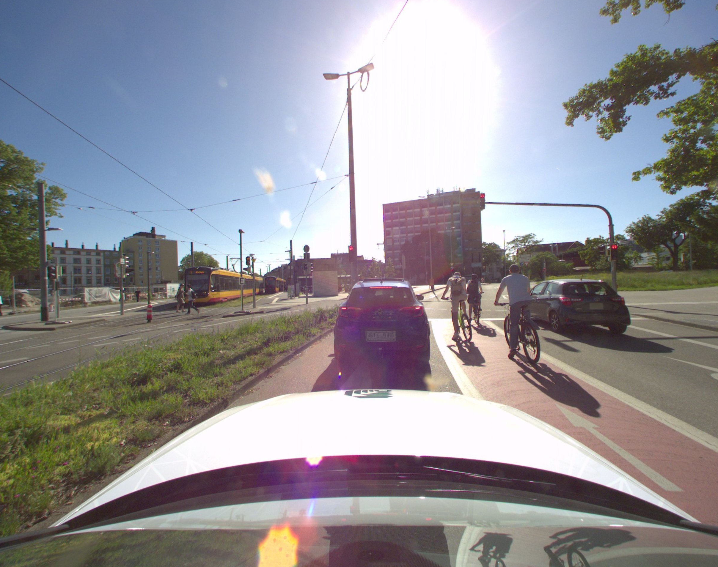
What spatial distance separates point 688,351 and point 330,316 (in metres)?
9.18

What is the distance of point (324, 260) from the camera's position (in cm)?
7041

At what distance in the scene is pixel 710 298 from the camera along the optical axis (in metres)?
14.4

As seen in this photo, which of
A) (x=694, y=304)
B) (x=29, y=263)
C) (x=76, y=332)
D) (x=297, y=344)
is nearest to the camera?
(x=297, y=344)

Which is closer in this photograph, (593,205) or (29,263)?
(593,205)

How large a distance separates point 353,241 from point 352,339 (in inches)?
390

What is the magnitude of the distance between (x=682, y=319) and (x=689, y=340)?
364 centimetres

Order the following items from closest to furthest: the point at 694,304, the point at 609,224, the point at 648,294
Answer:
the point at 694,304 → the point at 609,224 → the point at 648,294

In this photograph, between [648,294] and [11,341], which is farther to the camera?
[648,294]

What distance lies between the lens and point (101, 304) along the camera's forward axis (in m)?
33.0

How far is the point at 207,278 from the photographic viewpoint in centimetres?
2518

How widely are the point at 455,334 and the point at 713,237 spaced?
14.1 m

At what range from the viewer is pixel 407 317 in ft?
16.6

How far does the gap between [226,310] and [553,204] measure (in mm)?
20334

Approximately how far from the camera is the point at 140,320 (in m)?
15.2

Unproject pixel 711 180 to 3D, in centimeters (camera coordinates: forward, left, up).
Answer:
(1124, -1405, 408)

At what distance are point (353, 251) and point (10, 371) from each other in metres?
11.3

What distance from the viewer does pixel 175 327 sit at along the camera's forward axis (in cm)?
1167

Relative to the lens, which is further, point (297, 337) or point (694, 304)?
point (694, 304)

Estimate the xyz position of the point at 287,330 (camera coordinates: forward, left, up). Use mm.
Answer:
(8017, 1975, -1264)

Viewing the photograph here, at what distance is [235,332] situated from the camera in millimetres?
7718

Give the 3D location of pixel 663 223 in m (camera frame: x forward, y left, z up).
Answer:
(40.43, -43.49, 8.45)

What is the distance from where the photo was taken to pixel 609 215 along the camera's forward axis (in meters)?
14.9
